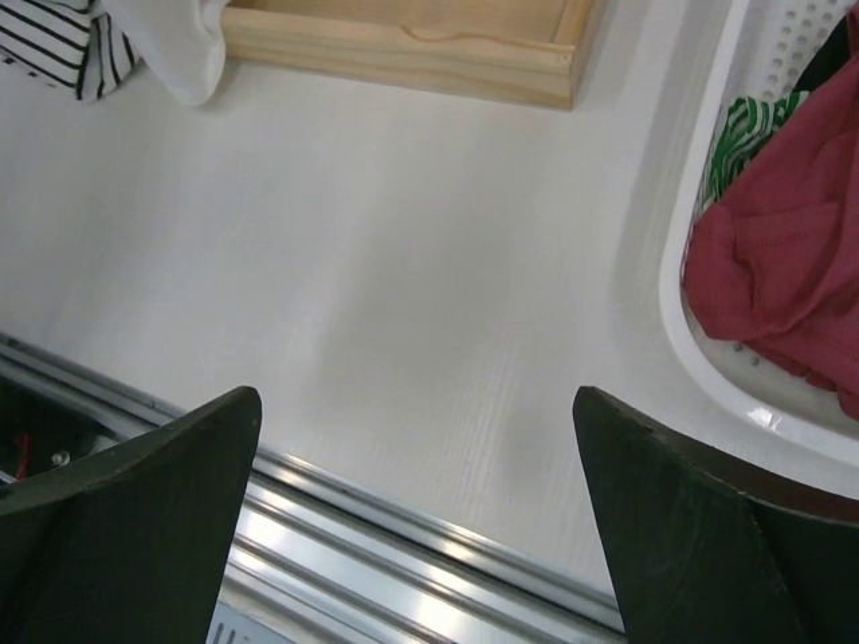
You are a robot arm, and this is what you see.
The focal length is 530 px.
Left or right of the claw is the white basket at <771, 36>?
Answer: right
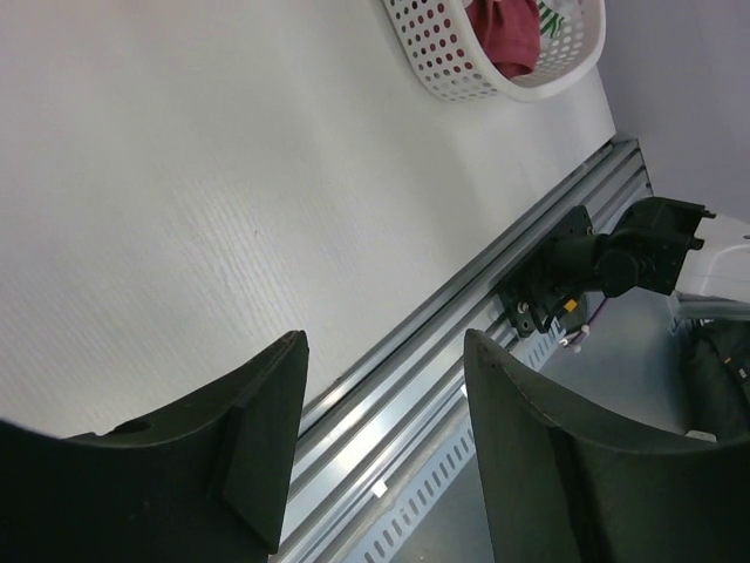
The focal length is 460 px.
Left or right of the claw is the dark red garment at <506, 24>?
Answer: right
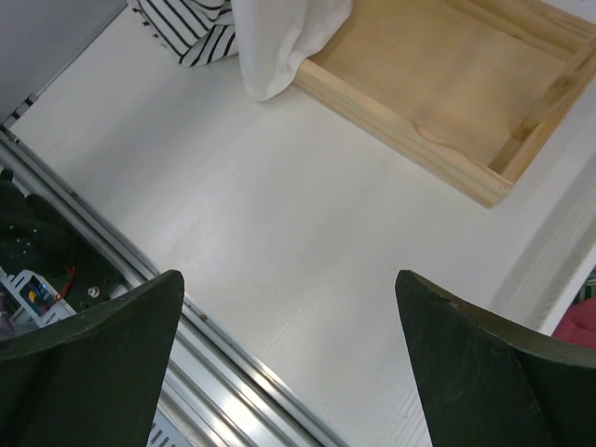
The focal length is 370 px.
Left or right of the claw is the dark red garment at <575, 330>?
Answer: right
